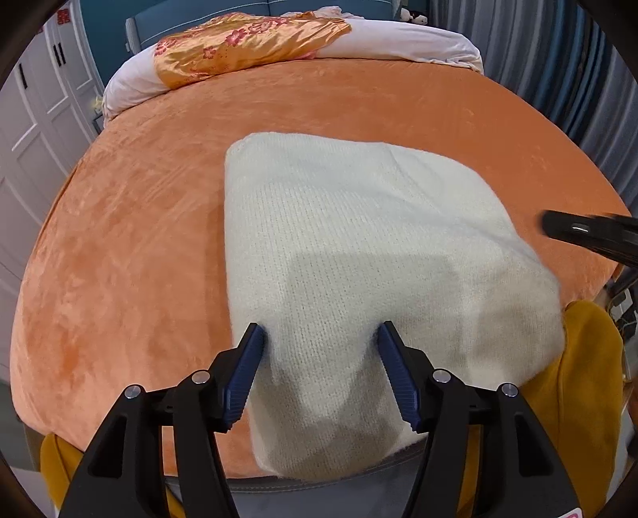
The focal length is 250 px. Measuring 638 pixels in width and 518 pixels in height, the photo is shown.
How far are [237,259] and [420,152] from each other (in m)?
0.207

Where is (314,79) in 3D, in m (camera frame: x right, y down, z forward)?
(-0.013, -0.494, 0.504)

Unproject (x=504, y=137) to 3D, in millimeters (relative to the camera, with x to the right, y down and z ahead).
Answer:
(388, -278, 354)

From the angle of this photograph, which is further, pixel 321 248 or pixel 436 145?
pixel 436 145

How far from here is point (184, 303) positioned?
20.9 cm

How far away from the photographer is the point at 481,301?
0.130 m

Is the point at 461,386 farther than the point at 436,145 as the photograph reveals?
No

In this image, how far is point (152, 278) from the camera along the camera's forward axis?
0.740 ft

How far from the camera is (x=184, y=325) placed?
198 mm

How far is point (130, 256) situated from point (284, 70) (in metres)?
0.698

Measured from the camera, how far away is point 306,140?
0.206m

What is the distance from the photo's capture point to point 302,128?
35.0 cm

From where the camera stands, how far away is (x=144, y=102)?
2.144 feet

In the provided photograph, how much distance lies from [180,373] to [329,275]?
159 mm

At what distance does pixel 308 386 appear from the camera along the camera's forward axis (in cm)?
10.6

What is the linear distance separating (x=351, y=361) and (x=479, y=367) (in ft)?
0.281

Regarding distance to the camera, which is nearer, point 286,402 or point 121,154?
point 286,402

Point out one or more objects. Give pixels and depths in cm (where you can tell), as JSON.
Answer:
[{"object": "orange bed cover", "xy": [140, 239], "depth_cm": 25.7}, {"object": "mustard cloth", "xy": [586, 379]}, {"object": "floral orange quilt", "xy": [247, 44]}, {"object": "cream knit garment", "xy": [359, 247], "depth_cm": 13.3}]
